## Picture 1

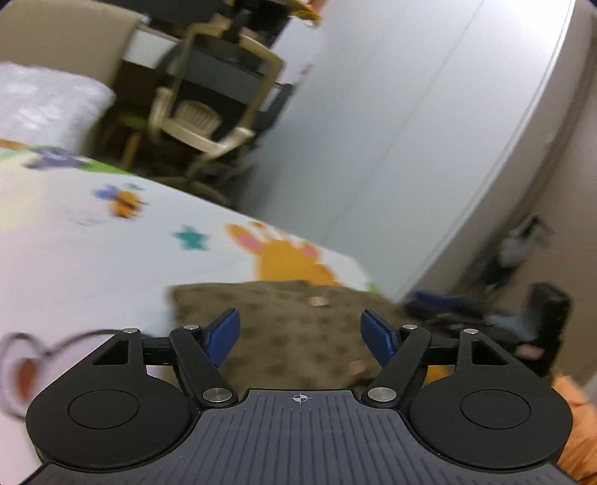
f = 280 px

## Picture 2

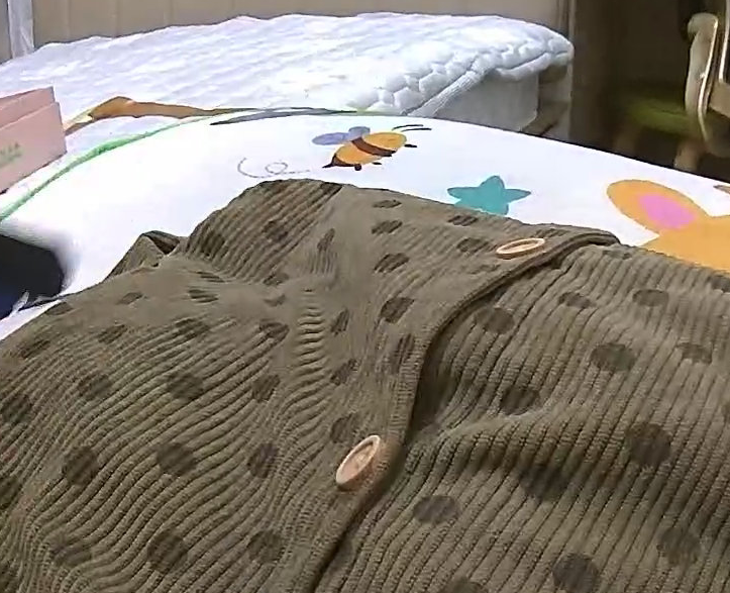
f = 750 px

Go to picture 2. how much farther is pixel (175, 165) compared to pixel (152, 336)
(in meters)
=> 0.294 metres.
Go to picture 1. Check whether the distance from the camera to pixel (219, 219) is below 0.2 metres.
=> No.
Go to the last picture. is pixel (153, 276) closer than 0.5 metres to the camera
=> Yes.
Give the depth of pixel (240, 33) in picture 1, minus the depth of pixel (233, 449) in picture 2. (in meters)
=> 0.601 metres.
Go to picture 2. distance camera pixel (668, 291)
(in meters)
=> 0.184 metres.
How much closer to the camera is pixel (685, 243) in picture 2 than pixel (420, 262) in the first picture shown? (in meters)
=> 0.481 metres.
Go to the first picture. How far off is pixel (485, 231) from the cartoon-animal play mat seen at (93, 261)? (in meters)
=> 1.150 metres.
